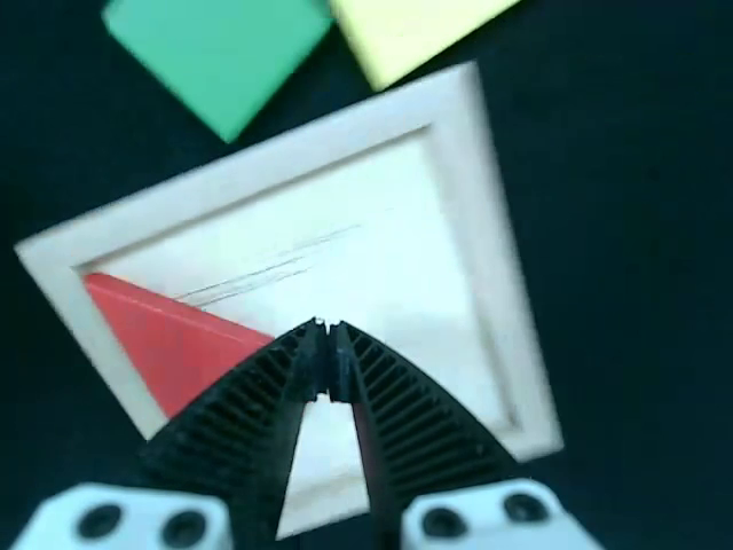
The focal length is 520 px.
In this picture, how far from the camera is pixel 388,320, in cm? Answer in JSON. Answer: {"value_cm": 16}
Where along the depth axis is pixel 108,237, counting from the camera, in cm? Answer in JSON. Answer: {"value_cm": 14}
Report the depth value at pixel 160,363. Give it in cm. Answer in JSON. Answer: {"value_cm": 16}
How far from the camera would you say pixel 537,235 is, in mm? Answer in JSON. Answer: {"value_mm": 156}
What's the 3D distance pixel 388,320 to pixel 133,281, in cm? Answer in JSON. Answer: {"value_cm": 8}
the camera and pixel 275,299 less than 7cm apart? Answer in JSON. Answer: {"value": false}
